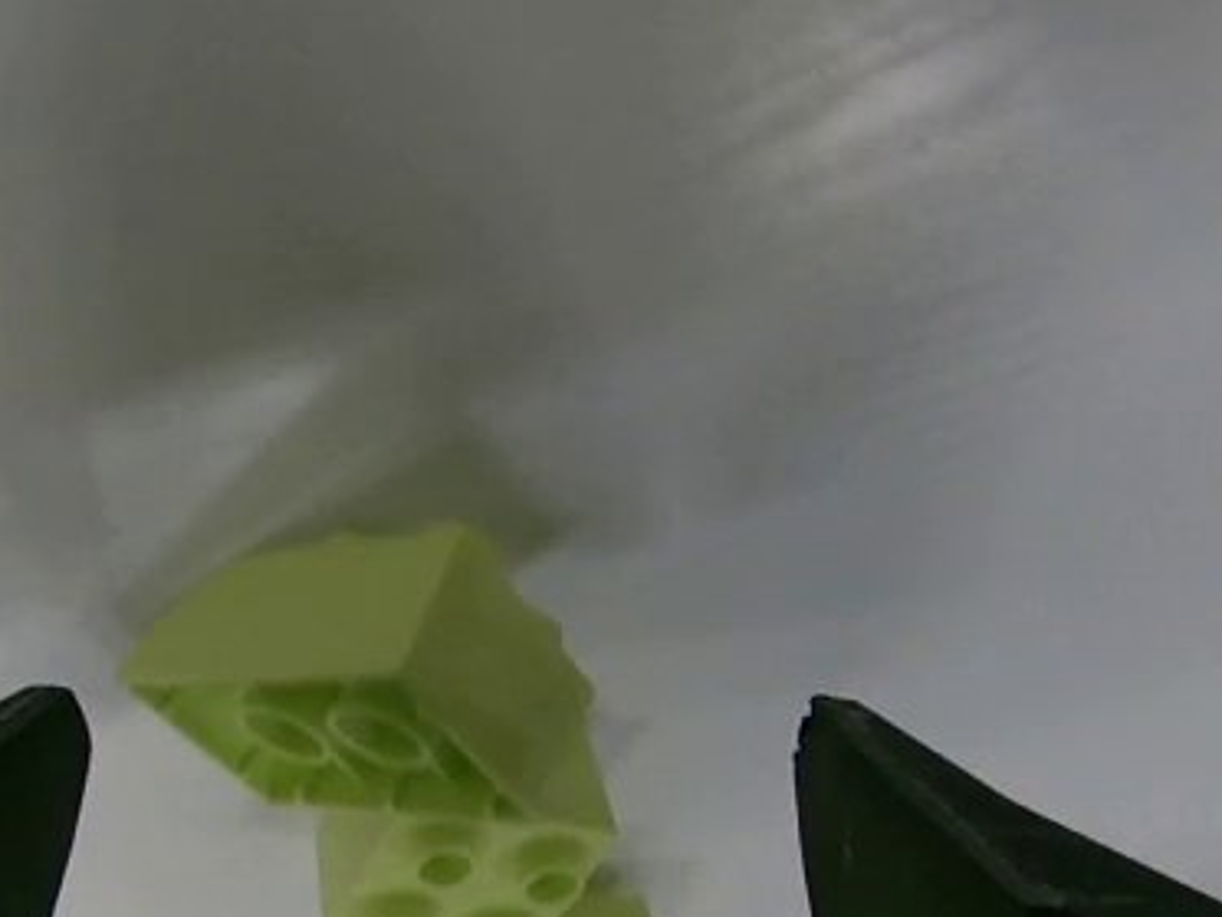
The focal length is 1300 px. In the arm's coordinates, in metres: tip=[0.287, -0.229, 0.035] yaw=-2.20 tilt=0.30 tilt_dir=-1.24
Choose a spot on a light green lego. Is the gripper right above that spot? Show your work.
Light green lego: at (356, 668)
Where the gripper would land: (417, 724)
Gap right in the picture: about -0.007 m
Gap up in the picture: about 0.015 m
Picture right, in the arm's axes = (cos(yaw), sin(yaw)) = (cos(-2.20), sin(-2.20)) = (-0.589, -0.808)
Picture up, in the arm's axes = (-sin(yaw), cos(yaw)) = (0.808, -0.589)
Move = gap right * picture right + gap up * picture up = -0.007 * (-0.589, -0.808) + 0.015 * (0.808, -0.589) = (0.016, -0.003) m
New position = tip + move = (0.287, -0.229) + (0.016, -0.003) = (0.303, -0.232) m
Distance to move = sqrt(0.016^2 + (-0.003)^2) = 0.016 m
Lined up (within 0.02 m)? 0.016 < 0.02, so yes
